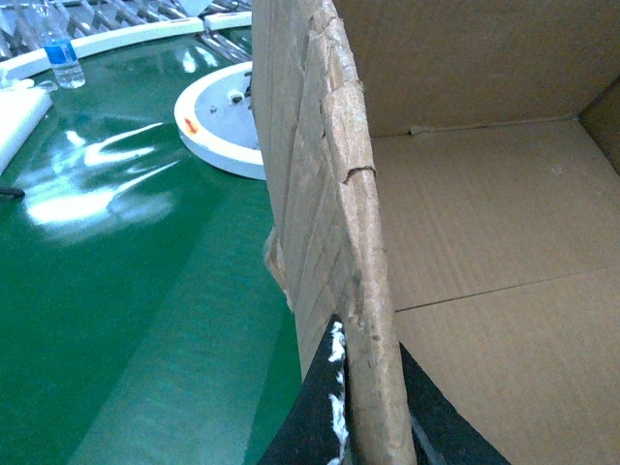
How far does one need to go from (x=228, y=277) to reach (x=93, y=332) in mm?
166

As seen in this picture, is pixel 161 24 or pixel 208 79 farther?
pixel 161 24

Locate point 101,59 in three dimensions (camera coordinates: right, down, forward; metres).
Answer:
(-0.628, -0.523, 1.116)

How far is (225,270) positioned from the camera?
52.1 cm

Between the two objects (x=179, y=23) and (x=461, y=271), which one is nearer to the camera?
(x=461, y=271)

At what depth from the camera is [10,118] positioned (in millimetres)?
771

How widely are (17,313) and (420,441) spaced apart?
563mm

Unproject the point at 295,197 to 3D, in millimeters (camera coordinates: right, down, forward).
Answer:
(-9, -16, 141)

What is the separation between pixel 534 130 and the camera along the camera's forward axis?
36.7cm

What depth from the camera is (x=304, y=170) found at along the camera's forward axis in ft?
0.38

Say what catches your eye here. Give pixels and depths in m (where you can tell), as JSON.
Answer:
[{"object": "water bottle", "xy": [61, 53]}, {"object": "white round hub", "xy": [218, 120], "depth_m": 0.941}]

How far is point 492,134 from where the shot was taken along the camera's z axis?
0.36 metres

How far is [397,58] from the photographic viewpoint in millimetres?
265

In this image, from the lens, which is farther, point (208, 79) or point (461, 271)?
point (208, 79)

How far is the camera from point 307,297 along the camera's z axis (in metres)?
0.14

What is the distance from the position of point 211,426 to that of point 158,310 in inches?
6.51

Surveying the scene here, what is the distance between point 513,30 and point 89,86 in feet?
3.38

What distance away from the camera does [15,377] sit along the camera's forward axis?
408mm
